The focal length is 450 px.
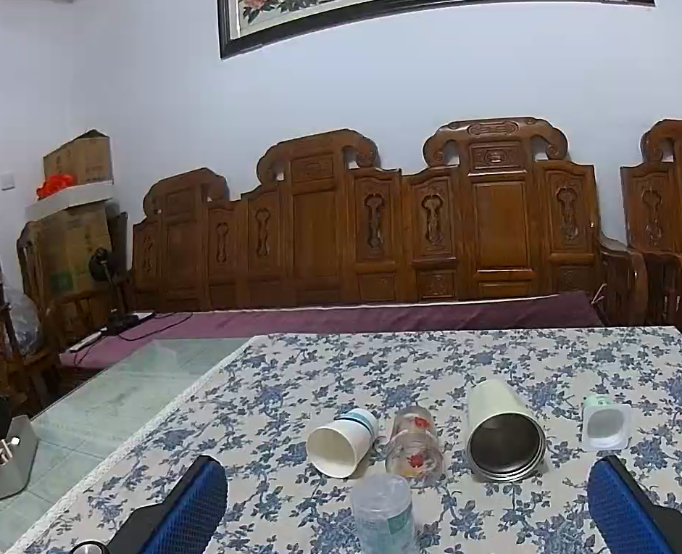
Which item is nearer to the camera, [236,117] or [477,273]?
[477,273]

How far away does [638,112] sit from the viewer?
1.295 meters

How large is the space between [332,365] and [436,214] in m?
0.909

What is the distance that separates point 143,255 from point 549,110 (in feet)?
6.437

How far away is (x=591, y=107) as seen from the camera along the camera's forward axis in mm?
1365

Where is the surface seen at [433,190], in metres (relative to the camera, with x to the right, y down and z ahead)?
(0.331, -0.324, 1.604)

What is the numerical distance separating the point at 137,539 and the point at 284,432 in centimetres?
59.4

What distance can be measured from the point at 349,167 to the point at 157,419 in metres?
1.263

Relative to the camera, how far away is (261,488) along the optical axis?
513mm

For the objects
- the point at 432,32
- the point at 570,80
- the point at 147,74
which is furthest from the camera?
the point at 147,74

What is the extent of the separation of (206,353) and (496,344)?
67.7 centimetres

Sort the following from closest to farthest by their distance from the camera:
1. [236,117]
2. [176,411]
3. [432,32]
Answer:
1. [176,411]
2. [432,32]
3. [236,117]

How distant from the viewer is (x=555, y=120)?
1.429m

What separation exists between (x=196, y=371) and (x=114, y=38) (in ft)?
7.301

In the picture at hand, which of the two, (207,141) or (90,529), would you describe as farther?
(207,141)

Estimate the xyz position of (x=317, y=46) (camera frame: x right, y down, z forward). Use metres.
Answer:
(-0.129, -0.972, 1.701)

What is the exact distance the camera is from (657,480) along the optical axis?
0.371 metres

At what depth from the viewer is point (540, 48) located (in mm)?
1390

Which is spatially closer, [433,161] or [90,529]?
[90,529]

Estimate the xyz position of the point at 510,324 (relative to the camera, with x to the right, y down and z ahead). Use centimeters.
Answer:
(49.4, 13.3, 123.4)

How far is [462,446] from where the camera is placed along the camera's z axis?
1.749 ft

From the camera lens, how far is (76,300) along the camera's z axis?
183.0 centimetres

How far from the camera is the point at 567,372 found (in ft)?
2.201
